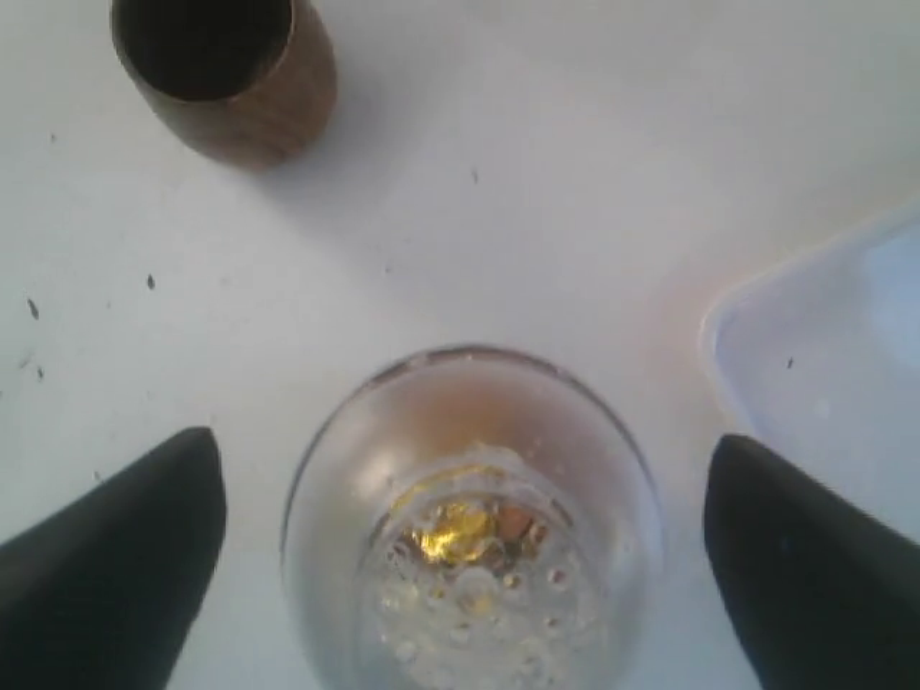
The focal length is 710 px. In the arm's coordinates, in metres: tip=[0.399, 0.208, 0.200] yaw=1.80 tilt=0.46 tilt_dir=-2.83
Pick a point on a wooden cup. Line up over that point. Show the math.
Wooden cup: pixel (222, 49)
Spot straight below the gripper: (468, 436)
Offset right in the picture: about -0.102 m
Offset up in the picture: about 0.153 m
Picture right, in the arm's axes = (cos(yaw), sin(yaw)) = (cos(1.80), sin(1.80)) = (-0.227, 0.974)
Picture up, in the arm's axes = (-sin(yaw), cos(yaw)) = (-0.974, -0.227)
Move = offset right * picture right + offset up * picture up = -0.102 * (-0.227, 0.974) + 0.153 * (-0.974, -0.227) = (-0.126, -0.134) m
New position = tip + move = (0.399, 0.208) + (-0.126, -0.134) = (0.273, 0.074) m
Distance to move = sqrt((-0.126)^2 + (-0.134)^2) = 0.184 m
Already lined up (within 0.02 m)? 0.184 >= 0.02, so no
